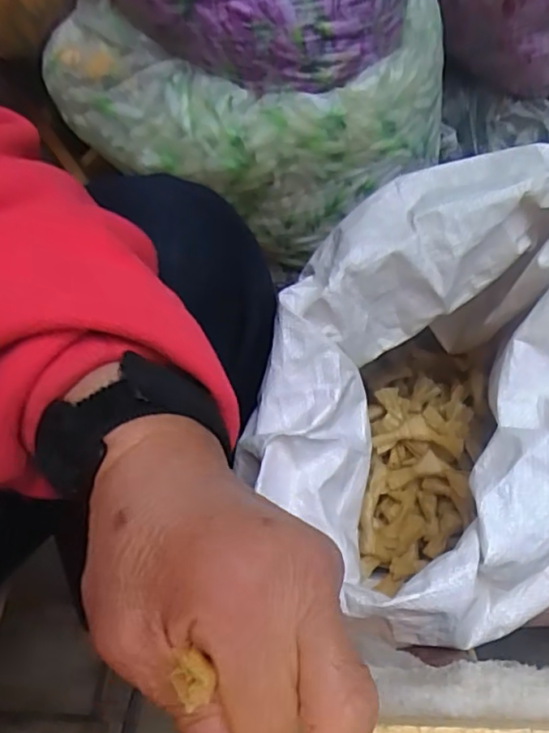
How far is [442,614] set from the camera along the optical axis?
12.81 inches

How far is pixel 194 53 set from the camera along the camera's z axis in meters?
0.656

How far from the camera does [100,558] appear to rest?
18.9 cm

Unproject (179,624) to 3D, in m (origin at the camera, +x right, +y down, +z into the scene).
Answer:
(-0.025, 0.073, 0.164)

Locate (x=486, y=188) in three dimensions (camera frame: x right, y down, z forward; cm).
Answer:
(14.8, -11.8, 40.9)

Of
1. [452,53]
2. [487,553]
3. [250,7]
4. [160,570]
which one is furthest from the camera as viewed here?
[452,53]

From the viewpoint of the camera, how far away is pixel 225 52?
62.8 centimetres

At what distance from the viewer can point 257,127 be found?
656 millimetres

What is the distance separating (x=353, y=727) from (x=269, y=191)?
0.624 m

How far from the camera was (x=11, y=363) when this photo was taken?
0.769 feet

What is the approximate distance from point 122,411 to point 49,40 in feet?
2.126

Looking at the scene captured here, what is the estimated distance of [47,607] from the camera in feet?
2.058

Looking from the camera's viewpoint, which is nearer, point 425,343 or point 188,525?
point 188,525

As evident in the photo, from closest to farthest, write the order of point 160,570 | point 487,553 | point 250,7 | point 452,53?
1. point 160,570
2. point 487,553
3. point 250,7
4. point 452,53

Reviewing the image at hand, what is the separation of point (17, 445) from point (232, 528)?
0.110 metres

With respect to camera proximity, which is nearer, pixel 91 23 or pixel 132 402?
pixel 132 402

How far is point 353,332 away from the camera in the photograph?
424 millimetres

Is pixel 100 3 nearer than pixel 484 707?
No

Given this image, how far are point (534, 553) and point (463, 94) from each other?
0.731 m

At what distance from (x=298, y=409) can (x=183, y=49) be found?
16.79 inches

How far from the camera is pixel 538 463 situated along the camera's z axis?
0.348m

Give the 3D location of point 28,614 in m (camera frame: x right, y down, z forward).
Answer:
(-0.258, 0.276, 0.675)

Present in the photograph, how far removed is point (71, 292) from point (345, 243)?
222mm
